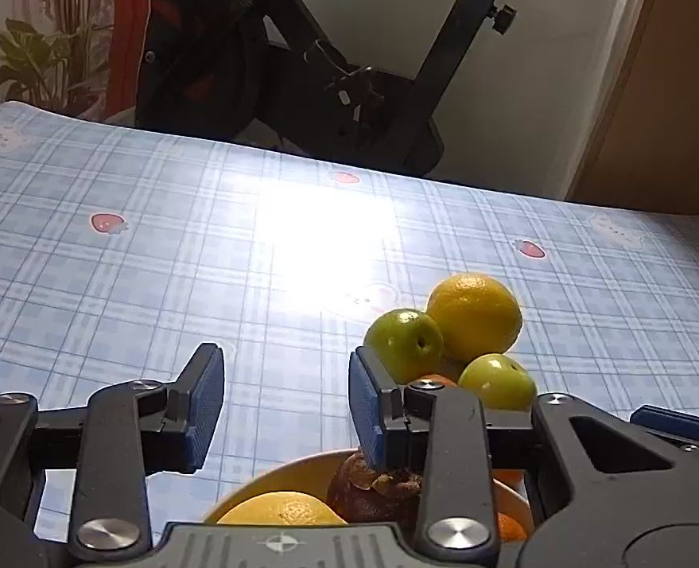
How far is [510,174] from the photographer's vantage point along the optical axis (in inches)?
56.17

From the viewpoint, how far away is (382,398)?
0.113 meters

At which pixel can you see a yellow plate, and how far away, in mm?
[264,479], 252 mm

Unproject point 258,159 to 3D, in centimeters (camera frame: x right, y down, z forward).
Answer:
(-8.3, -11.3, 53.3)

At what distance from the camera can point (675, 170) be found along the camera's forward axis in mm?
673

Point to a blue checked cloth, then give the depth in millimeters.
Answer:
(137,252), 391 millimeters

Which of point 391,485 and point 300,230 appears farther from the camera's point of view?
point 300,230

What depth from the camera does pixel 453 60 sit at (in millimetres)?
1033

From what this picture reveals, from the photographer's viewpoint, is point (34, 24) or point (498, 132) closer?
point (34, 24)

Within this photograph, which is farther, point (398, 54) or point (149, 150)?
point (398, 54)

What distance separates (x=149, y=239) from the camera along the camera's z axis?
1.328ft

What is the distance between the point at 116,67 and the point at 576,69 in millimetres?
1008

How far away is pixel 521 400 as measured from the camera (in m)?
0.313

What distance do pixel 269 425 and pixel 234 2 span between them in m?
1.010

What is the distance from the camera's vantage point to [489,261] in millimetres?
480

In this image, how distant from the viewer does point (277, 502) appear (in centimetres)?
21.4

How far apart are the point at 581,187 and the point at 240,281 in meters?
0.531

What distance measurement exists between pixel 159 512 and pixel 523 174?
132.4cm

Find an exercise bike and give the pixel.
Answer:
[312, 53]

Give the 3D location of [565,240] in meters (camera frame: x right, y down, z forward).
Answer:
(0.204, -0.037, 0.535)
